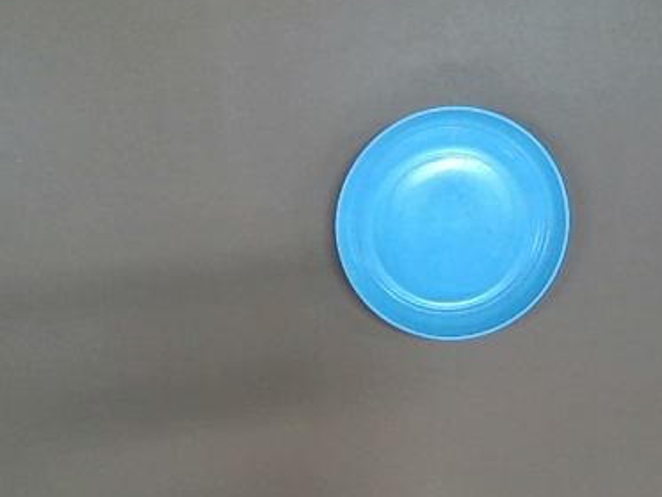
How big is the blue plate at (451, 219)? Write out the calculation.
Physical size ≈ 19.7 cm
Edge pixels: (452, 107), (452, 339)
Size in pixels = 339 - 107 = 232 px
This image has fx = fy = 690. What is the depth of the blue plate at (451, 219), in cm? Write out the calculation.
Depth = focal length * physical size / size in pixels = 690 * 19.7 / 232 = 58.6 cm
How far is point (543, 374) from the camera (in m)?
0.64
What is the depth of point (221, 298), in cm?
62.0
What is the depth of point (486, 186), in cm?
58.9
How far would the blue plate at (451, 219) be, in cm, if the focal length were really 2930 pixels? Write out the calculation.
Depth = focal length * physical size / size in pixels = 2930 * 19.7 / 232 = 248.8 cm
